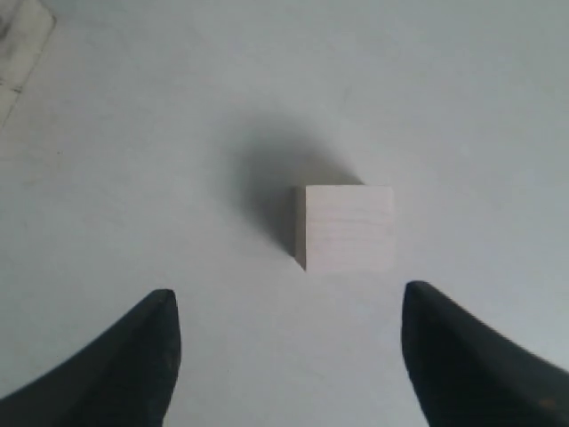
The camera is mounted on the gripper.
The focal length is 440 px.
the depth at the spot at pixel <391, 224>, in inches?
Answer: Around 7.6 inches.
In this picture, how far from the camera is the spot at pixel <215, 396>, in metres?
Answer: Estimated at 0.229 metres.
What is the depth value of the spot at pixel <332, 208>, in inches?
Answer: Roughly 7.5 inches from the viewpoint.
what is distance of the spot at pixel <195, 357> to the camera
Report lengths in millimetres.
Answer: 92 millimetres from the camera.
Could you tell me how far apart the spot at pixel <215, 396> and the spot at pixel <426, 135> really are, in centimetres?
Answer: Around 17.7 centimetres, point to point.
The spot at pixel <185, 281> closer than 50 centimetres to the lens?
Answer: Yes
